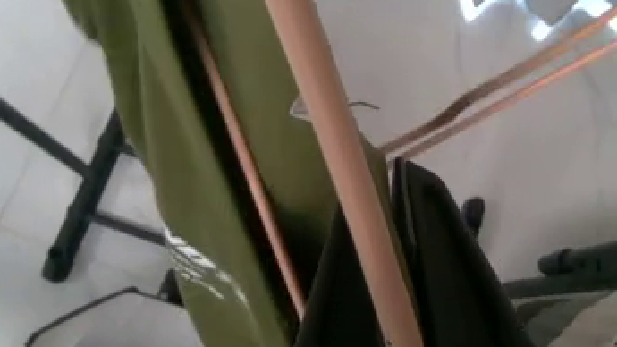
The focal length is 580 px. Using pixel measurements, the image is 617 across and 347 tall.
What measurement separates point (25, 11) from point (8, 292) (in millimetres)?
563

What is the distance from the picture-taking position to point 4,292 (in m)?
1.08

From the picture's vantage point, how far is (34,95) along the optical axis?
117.0 centimetres

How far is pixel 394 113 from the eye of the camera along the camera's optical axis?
1.18 meters

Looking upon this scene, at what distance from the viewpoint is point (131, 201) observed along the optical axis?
112.9 centimetres

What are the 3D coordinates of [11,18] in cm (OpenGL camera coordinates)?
(-59.9, 31.2, -120.4)

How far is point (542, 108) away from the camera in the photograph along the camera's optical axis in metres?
1.19

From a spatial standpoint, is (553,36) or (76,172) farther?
(553,36)

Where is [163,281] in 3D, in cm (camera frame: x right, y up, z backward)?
(-26.6, -20.0, -107.0)

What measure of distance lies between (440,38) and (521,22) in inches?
7.21

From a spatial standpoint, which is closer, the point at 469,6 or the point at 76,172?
the point at 76,172

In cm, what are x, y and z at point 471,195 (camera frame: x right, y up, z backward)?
(32.8, -4.5, -114.4)

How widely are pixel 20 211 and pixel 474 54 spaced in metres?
0.96

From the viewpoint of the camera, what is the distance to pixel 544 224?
1.14m

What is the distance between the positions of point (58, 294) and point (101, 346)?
11.59 inches

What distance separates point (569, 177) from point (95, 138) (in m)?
0.96

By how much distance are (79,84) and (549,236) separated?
99.1 centimetres

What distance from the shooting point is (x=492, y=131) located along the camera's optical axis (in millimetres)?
1176

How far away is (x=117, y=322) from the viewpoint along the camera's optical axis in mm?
852

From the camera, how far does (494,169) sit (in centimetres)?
115.8
